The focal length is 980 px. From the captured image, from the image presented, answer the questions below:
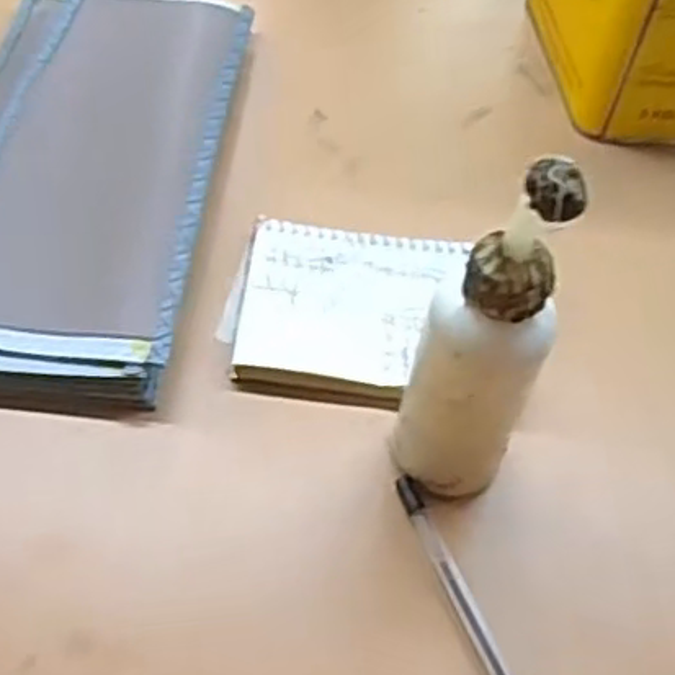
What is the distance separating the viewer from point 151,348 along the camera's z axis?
1.333 feet

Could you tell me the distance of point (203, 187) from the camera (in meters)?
0.471

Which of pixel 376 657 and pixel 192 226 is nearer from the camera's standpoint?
pixel 376 657

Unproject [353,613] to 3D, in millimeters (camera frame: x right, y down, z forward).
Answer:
(6, 104, 368)

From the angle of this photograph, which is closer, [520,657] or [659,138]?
[520,657]

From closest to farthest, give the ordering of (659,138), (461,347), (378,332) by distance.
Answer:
(461,347) → (378,332) → (659,138)

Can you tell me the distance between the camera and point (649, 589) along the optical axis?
1.276 ft

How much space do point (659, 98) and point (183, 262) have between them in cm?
28.5

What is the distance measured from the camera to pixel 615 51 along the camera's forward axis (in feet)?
1.753

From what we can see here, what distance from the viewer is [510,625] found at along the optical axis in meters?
0.368

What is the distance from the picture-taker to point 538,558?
1.281 ft

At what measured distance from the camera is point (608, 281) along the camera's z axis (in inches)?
19.73

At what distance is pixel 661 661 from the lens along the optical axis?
36.9cm

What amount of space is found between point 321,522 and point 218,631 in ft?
0.198

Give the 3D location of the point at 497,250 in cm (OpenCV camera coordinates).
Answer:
(5.3, -2.8, 32.4)

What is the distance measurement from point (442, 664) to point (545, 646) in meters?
0.041

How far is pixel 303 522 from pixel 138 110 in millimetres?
257

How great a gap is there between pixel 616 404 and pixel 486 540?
0.108 meters

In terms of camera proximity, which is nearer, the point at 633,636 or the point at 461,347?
the point at 461,347

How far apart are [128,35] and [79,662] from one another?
36.0 centimetres

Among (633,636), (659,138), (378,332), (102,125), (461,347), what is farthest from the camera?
(659,138)

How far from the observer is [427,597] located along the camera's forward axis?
0.371 metres

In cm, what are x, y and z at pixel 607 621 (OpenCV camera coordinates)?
(10.3, 10.9, 37.8)
